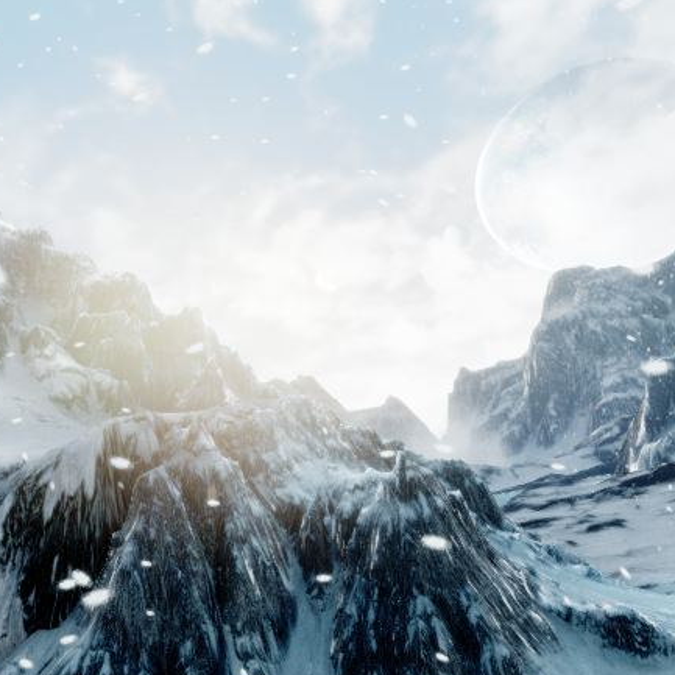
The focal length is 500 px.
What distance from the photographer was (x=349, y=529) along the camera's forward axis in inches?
319

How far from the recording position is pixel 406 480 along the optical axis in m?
7.92

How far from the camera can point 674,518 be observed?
63.0ft

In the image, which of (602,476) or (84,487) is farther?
(602,476)

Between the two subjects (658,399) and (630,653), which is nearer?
(630,653)

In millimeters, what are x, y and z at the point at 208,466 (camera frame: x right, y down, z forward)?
(-2232, 2155, 8390)

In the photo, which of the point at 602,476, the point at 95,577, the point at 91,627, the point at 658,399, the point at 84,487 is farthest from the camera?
the point at 602,476

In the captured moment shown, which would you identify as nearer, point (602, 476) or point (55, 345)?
point (55, 345)

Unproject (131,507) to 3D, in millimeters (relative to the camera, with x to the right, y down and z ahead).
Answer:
(-3271, 2647, 7723)

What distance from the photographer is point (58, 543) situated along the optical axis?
7.42m

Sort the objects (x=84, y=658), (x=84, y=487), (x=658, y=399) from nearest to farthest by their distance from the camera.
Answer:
(x=84, y=658) < (x=84, y=487) < (x=658, y=399)

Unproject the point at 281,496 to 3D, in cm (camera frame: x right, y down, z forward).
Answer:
(-106, 275, 895)

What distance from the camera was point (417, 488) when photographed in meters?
7.80

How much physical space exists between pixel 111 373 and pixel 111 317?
5114 millimetres

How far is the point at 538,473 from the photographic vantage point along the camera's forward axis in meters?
58.1

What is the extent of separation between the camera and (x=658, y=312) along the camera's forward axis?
84307mm

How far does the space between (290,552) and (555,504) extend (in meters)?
22.5

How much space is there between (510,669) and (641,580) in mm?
6943

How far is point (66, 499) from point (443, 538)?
5.72 metres

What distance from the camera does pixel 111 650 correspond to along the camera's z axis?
6269mm

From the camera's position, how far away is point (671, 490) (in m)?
24.3

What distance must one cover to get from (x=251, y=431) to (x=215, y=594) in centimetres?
343

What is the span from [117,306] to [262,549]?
82.2 ft
